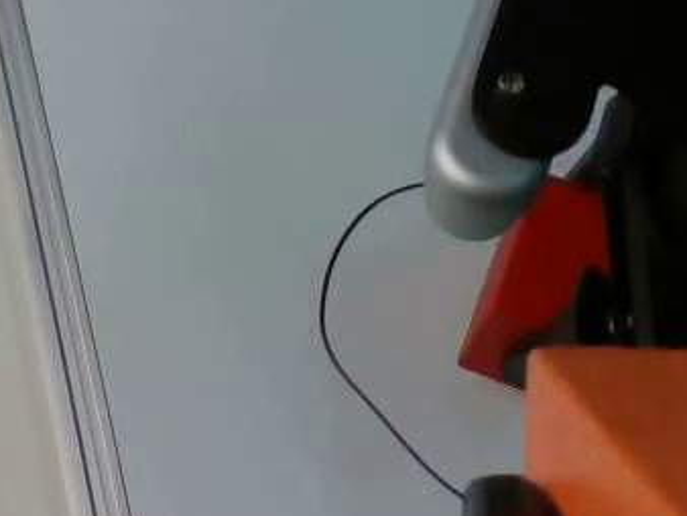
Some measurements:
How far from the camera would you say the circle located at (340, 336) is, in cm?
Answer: 41.6
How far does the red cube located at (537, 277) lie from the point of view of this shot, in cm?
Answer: 35.8
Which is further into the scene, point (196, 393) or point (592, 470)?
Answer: point (196, 393)
